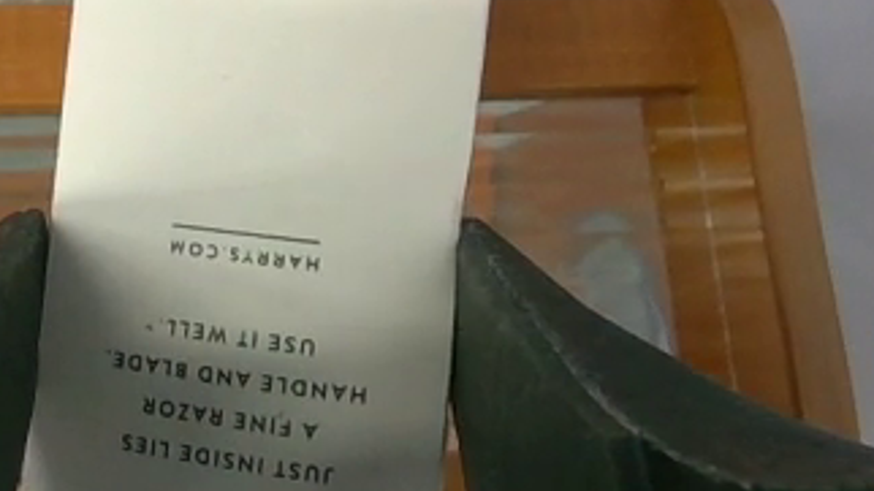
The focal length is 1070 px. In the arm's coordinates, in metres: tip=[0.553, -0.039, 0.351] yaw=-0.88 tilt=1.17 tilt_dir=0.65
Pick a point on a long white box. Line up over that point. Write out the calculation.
Long white box: pixel (286, 88)
Going straight down, the gripper lands at: (241, 240)
Offset right in the picture ≈ 0.005 m
Offset up in the picture ≈ 0.017 m
Picture right, in the arm's axes = (cos(yaw), sin(yaw)) = (cos(-0.88), sin(-0.88)) = (0.637, -0.771)
Picture up, in the arm's axes = (-sin(yaw), cos(yaw)) = (0.771, 0.637)
Move = offset right × picture right + offset up × picture up = 0.005 × (0.637, -0.771) + 0.017 × (0.771, 0.637) = (0.016, 0.007) m
Goal = tip + move = (0.553, -0.039) + (0.016, 0.007) = (0.569, -0.032) m
Length of the move = √(0.016² + 0.007²) = 0.017 m
Lined up to begin with (within 0.02 m)? 0.017 < 0.02, so yes
